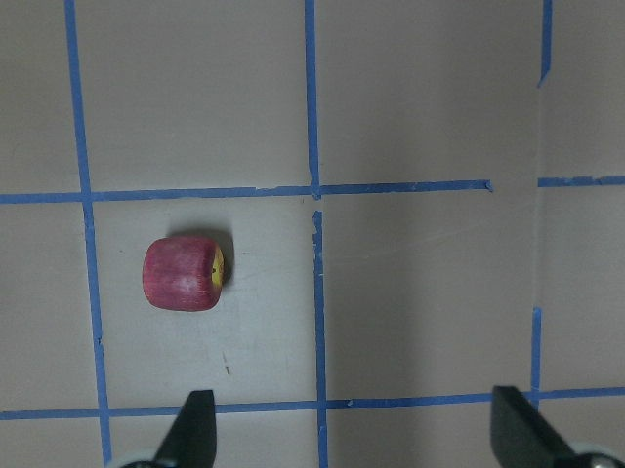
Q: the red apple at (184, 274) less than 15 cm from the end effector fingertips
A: No
